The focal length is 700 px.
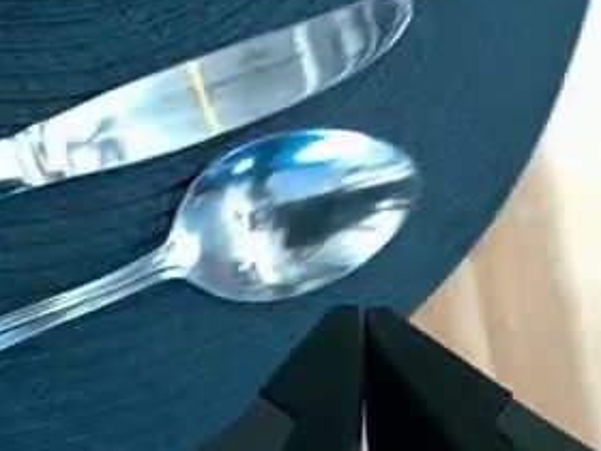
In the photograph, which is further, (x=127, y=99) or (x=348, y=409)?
(x=127, y=99)

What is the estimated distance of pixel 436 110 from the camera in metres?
0.20

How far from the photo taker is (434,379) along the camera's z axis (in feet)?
0.25

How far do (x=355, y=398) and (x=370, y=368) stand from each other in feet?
0.06

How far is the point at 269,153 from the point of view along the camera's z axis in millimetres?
165

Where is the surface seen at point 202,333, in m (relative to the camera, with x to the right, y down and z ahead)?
(-0.024, 0.026, 0.172)

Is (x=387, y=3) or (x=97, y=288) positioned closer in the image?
(x=97, y=288)

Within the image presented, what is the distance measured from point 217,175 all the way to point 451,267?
83 mm

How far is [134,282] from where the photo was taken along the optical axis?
16.0 centimetres

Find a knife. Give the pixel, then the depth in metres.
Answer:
(202, 99), 0.165 metres

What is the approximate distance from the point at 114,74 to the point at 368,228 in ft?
0.23

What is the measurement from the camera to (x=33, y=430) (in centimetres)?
15.5

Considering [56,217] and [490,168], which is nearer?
[56,217]

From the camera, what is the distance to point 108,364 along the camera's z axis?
161 millimetres

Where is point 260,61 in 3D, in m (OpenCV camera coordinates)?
(-0.010, -0.040, 0.172)

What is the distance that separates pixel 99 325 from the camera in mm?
159

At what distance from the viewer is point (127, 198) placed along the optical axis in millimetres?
159

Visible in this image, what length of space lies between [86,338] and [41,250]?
2.3cm

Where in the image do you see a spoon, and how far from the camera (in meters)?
(288,220), 0.169 meters
